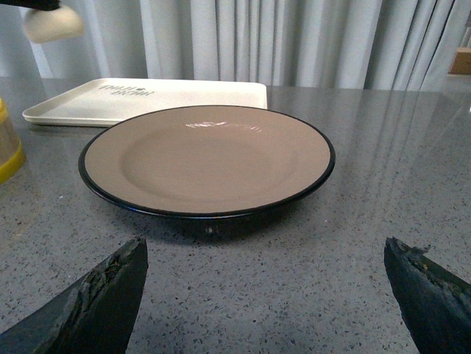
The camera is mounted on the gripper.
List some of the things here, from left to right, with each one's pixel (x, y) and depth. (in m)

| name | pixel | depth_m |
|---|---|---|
| yellow cylindrical container | [12, 156] | 0.316 |
| white rectangular tray | [104, 102] | 0.543 |
| cream round object | [193, 161] | 0.307 |
| white curtain | [377, 44] | 0.649 |

